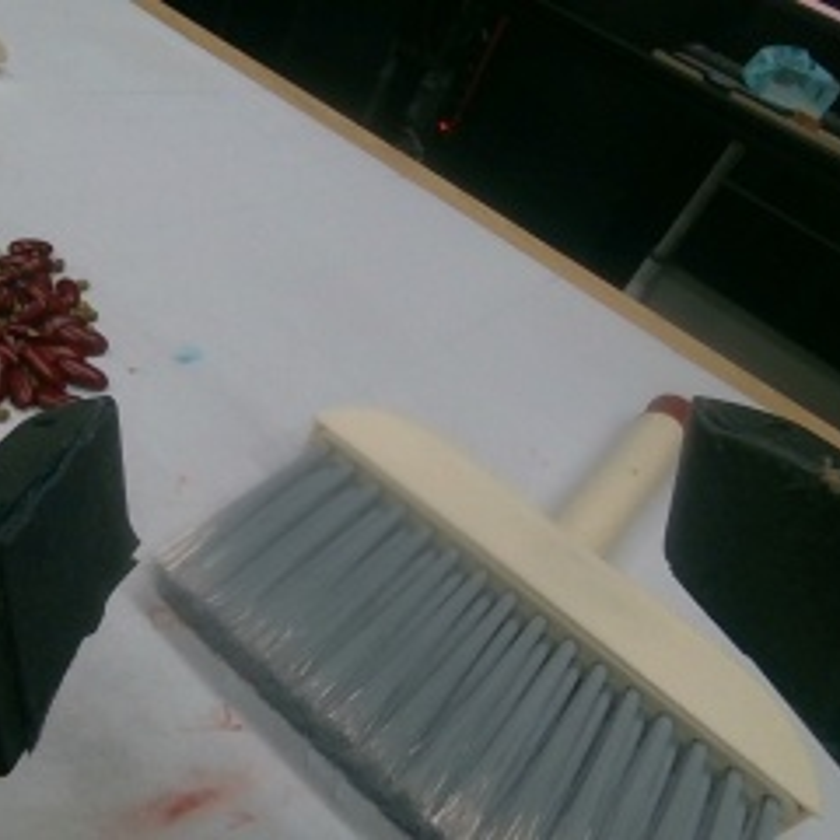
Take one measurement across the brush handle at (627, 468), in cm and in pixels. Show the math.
Physical size ~ 1.9 cm
Endpoints: (609, 454), (653, 489)
Apparent size = sqrt((653 - 609)**2 + (489 - 454)**2) = 56 px
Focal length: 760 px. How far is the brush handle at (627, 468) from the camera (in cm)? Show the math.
Distance from the camera = focal length * physical size / apparent size = 760 * 1.9 / 56 = 25.8 cm
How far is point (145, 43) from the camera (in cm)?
49.9
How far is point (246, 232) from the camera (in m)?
0.350
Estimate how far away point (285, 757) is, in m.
0.165
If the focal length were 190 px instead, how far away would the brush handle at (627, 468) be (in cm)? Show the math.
Distance from the camera = focal length * physical size / apparent size = 190 * 1.9 / 56 = 6.4 cm
